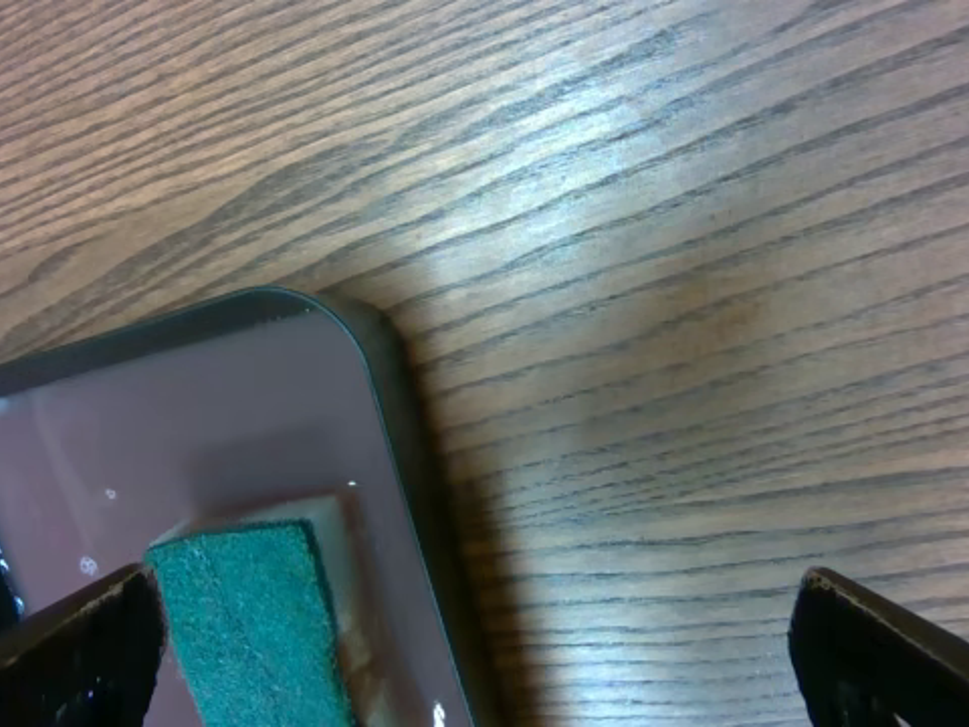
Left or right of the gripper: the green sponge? Left.
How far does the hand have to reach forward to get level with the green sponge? 7 cm.
